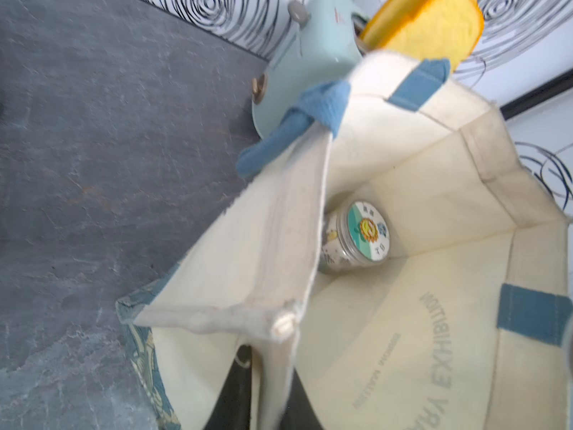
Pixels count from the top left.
Operator: Measured only along the gripper's pointing direction, how far away from the fingertips is the cream canvas bag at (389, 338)?
(A) 5 centimeters
(B) 10 centimeters
Robot: B
Operator: Am I to the right of the cream canvas bag, meaning I should slide left?
(A) Yes
(B) No
Robot: B
